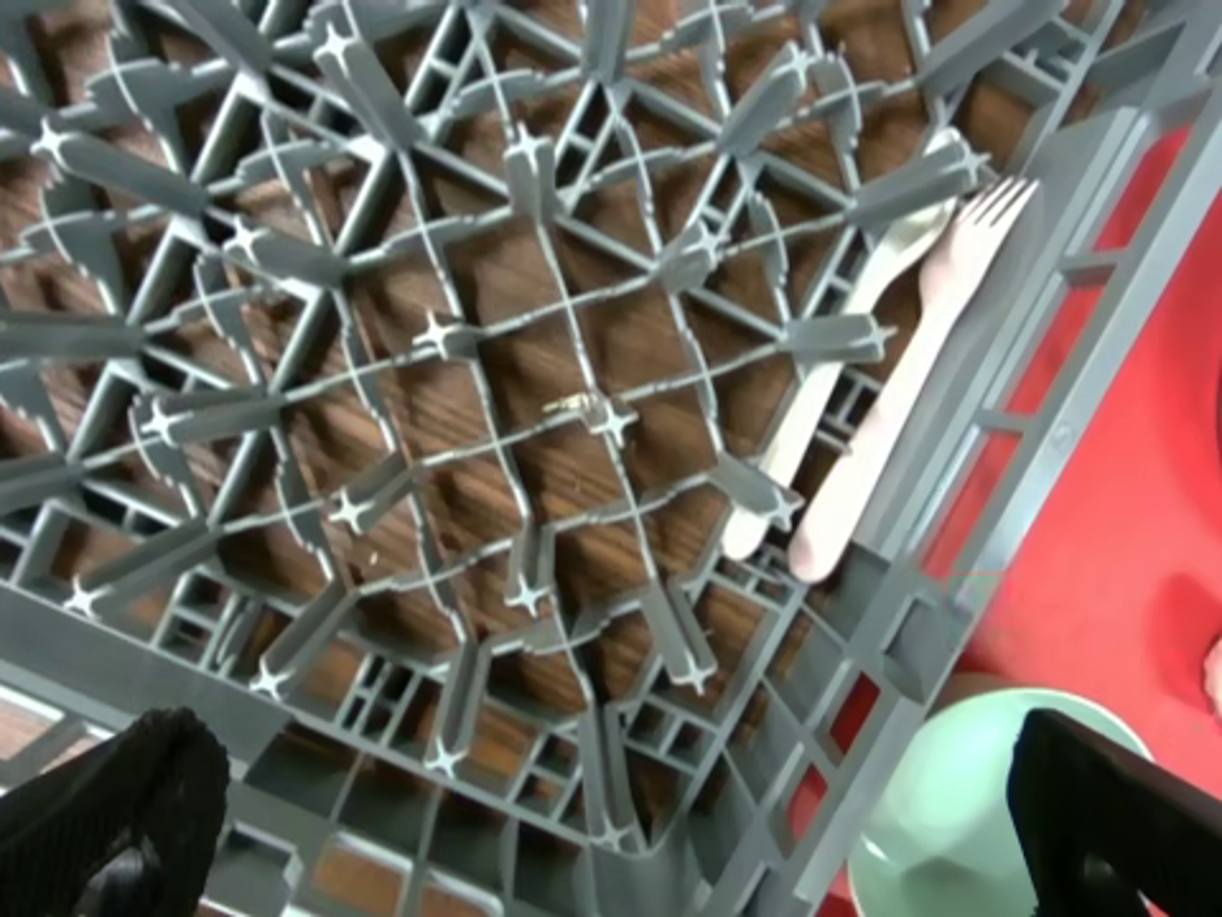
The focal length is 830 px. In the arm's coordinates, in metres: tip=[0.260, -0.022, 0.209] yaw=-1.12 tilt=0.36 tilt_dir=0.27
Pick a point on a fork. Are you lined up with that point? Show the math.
Fork: at (958, 263)
Spot straight below the gripper: (575, 490)
Gap right in the picture ≈ 0.129 m
Gap up in the picture ≈ 0.083 m
Picture right, in the arm's axes = (cos(yaw), sin(yaw)) = (cos(-1.12), sin(-1.12)) = (0.436, -0.900)
Picture up, in the arm's axes = (-sin(yaw), cos(yaw)) = (0.900, 0.436)
Move = gap right × picture right + gap up × picture up = 0.129 × (0.436, -0.900) + 0.083 × (0.900, 0.436) = (0.131, -0.080) m
Target = tip + move = (0.260, -0.022) + (0.131, -0.080) = (0.391, -0.102) m
Distance to move = √(0.131² + (-0.080)²) = 0.153 m
Lined up (within 0.02 m)? 0.153 ≥ 0.02, so no
